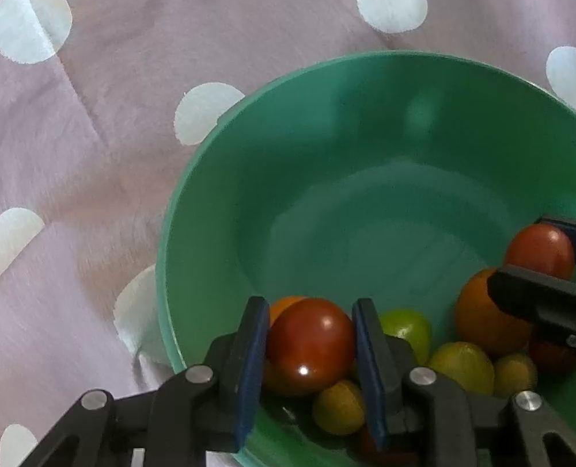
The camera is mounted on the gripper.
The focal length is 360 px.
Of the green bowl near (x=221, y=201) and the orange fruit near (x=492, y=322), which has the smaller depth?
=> The orange fruit is closer to the camera.
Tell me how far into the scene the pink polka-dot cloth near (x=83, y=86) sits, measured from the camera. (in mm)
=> Approximately 233 millimeters.
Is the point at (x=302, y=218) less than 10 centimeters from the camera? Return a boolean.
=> False
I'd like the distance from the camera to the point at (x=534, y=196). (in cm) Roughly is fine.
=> The camera is 16 centimeters from the point at (x=534, y=196).
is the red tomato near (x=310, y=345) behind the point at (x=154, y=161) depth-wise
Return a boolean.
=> False
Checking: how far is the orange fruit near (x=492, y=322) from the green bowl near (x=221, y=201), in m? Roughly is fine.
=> approx 0.13 meters
